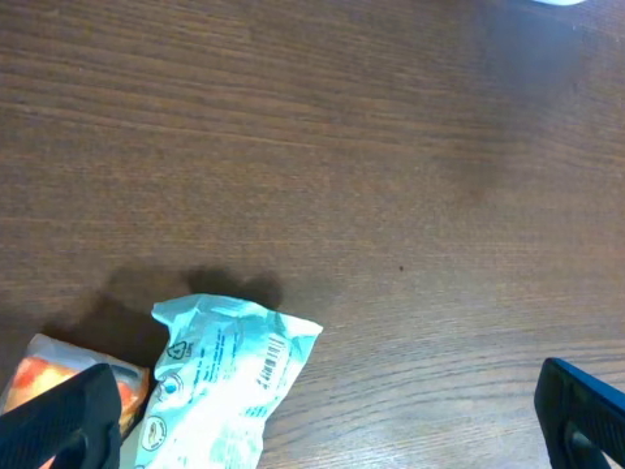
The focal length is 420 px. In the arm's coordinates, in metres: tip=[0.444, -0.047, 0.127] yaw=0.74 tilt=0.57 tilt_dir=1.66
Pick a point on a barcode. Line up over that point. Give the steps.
Barcode: at (275, 343)
Going straight down, the gripper lands at: (241, 301)
Error right in the image: about 0.014 m
Error up in the image: about -0.018 m
Image right, in the arm's axes = (cos(yaw), sin(yaw)) = (cos(0.74), sin(0.74)) = (0.738, 0.674)
Image up, in the arm's axes = (-sin(yaw), cos(yaw)) = (-0.674, 0.738)
Move = error right * image right + error up * image up = 0.014 * (0.738, 0.674) + (-0.018) * (-0.674, 0.738) = (0.022, -0.004) m
New position = tip + move = (0.444, -0.047) + (0.022, -0.004) = (0.466, -0.051) m
Length of the move = sqrt(0.022^2 + (-0.004)^2) = 0.022 m
Lined up before moving (within 0.02 m)? 0.022 >= 0.02, so no
